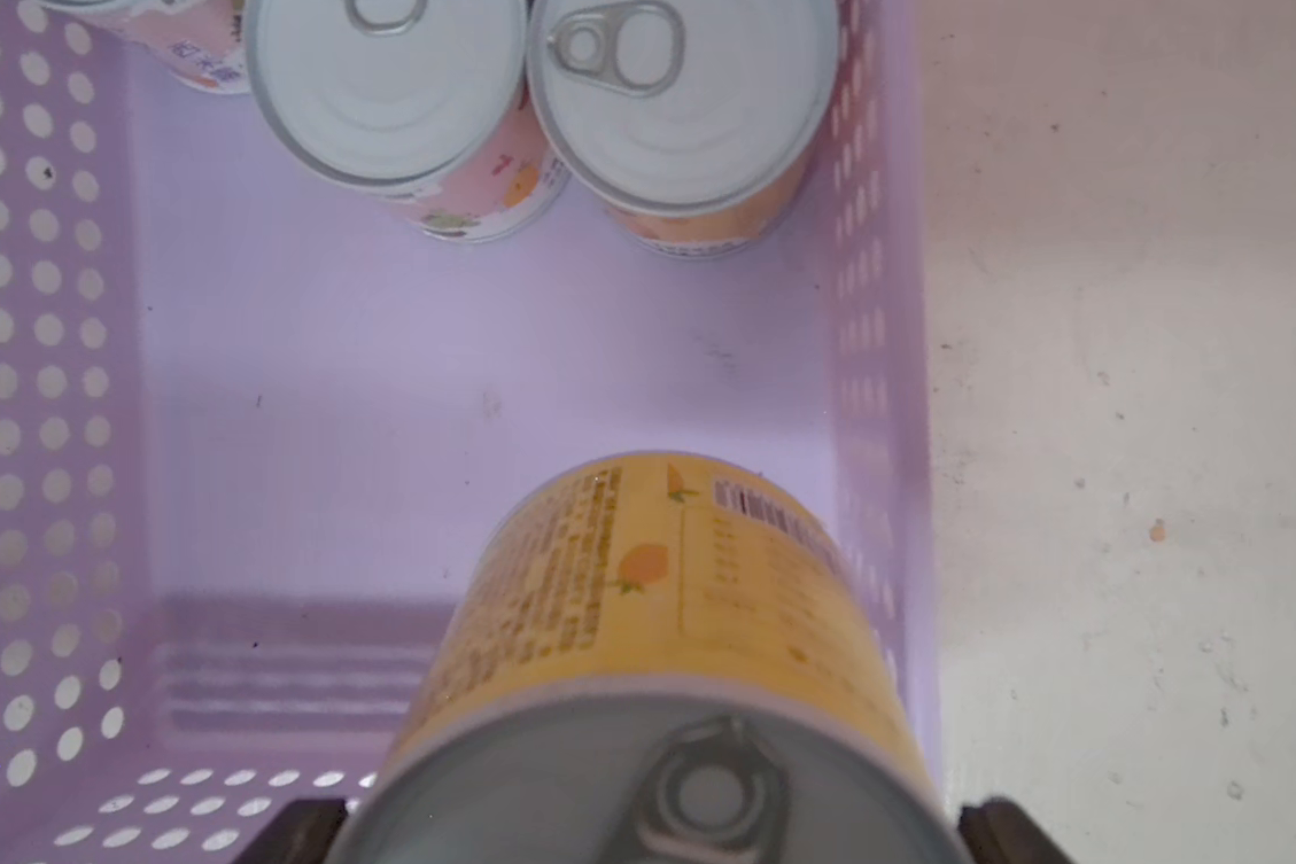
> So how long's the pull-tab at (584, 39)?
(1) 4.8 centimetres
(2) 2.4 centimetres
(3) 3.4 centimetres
3
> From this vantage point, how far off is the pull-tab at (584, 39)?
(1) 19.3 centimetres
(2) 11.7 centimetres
1
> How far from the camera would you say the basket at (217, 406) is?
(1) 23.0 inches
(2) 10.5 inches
2
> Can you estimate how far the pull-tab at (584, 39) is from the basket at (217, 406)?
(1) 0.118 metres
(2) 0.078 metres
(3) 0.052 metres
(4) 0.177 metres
4
